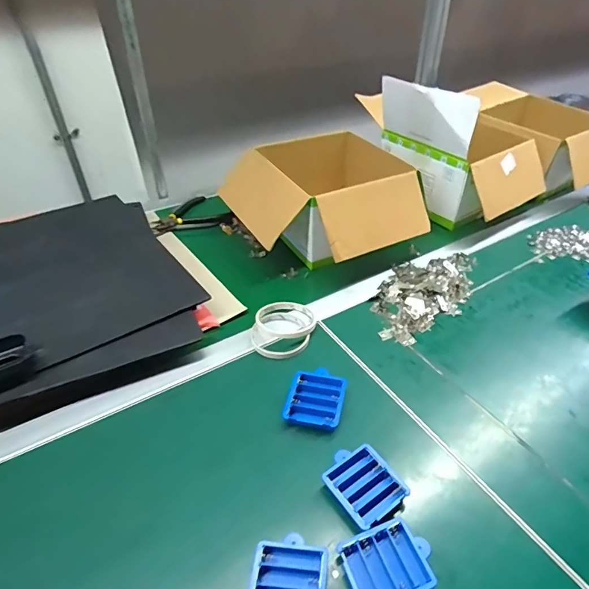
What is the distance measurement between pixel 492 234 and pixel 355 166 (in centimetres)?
31.6

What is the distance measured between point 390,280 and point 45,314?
1.622 ft

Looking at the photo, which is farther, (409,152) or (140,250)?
(409,152)

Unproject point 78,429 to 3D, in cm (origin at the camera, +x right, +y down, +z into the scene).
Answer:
(-24.2, 15.4, 49.9)

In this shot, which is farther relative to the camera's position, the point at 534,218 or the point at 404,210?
the point at 534,218

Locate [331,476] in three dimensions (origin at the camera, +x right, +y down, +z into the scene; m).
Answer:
(0.039, 0.188, 0.428)

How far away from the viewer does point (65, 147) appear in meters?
1.085

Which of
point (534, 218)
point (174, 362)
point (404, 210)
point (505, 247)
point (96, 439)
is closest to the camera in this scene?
point (96, 439)

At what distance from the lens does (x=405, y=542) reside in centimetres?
38.1

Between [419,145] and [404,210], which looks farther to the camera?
[419,145]

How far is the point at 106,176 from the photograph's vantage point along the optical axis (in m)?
1.228

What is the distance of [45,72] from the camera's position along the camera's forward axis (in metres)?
0.859

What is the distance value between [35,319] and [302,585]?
44.0 centimetres

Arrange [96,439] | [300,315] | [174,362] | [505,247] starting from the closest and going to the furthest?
[96,439]
[174,362]
[300,315]
[505,247]

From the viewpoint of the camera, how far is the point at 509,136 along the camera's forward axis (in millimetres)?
850

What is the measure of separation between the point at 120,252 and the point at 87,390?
8.86 inches

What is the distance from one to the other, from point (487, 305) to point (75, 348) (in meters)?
0.582

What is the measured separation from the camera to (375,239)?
2.315 feet

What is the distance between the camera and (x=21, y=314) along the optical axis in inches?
22.38

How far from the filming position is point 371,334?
2.026ft

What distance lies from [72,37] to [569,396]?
3.364 ft

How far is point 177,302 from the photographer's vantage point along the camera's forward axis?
593mm

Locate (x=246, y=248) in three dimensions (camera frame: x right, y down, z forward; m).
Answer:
(-0.084, -0.080, 0.800)
